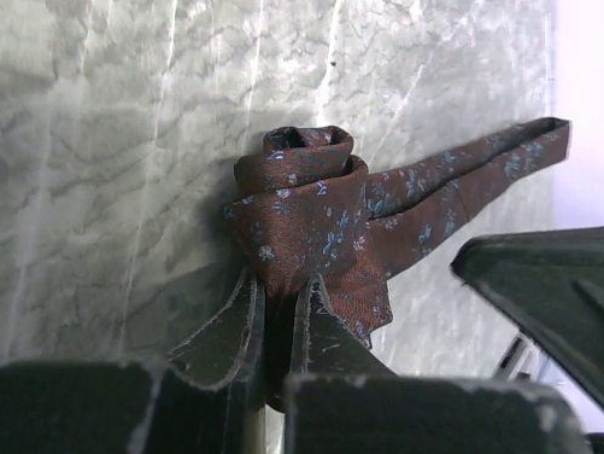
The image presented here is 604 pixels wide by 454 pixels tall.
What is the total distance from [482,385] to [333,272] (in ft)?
0.38

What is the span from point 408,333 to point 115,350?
186 millimetres

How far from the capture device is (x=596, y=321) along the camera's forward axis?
143 millimetres

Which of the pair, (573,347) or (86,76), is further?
(573,347)

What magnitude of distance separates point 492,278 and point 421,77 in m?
0.15

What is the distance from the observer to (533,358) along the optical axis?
53.5cm

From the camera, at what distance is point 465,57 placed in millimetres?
311

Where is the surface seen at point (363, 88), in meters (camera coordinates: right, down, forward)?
(0.028, -0.064, 0.218)

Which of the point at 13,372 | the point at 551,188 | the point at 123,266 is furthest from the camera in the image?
the point at 551,188

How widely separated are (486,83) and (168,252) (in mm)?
293

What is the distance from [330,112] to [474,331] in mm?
247

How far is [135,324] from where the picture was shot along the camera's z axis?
0.14 m

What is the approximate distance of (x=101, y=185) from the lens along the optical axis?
12.5 centimetres

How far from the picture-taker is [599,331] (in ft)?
0.47

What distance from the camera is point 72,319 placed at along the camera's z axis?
4.80 inches

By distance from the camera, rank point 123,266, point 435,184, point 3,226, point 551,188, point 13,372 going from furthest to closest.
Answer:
1. point 551,188
2. point 435,184
3. point 123,266
4. point 3,226
5. point 13,372

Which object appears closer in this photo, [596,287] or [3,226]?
[3,226]

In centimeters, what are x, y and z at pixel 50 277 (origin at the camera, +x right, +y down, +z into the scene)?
(-6.2, 1.2, 11.7)

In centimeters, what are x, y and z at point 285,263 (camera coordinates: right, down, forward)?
(-0.4, 1.0, 12.7)

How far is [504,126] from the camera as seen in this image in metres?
0.39

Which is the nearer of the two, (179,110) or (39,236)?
(39,236)

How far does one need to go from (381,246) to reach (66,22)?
0.14 metres

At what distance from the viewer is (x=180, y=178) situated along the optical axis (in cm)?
14.4
